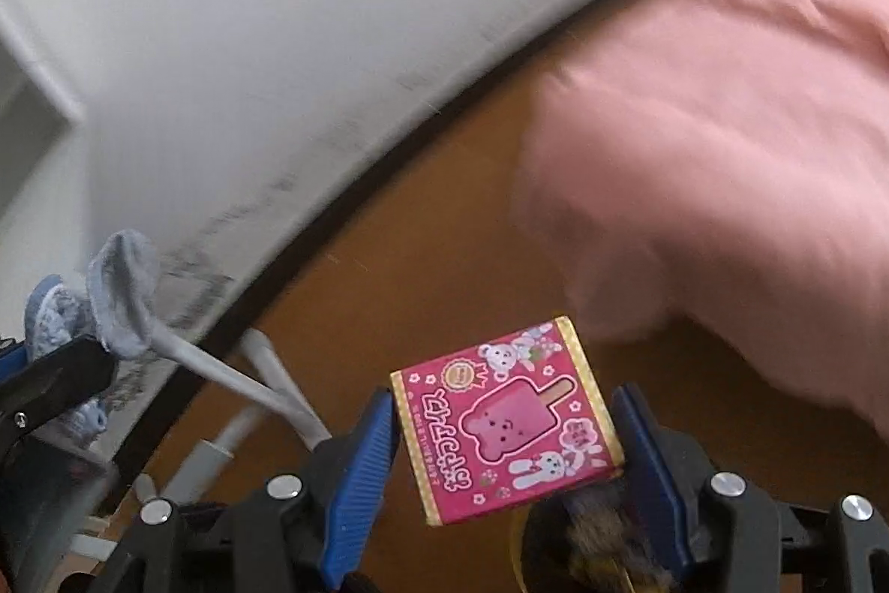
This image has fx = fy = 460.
How far should the jaws open to grab the pink box @ column 506, row 421 (cm)? Format: JSON
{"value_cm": 4.9}
Quick one: depth of the pink box @ column 506, row 421 (cm)? Format: JSON
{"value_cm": 10.8}
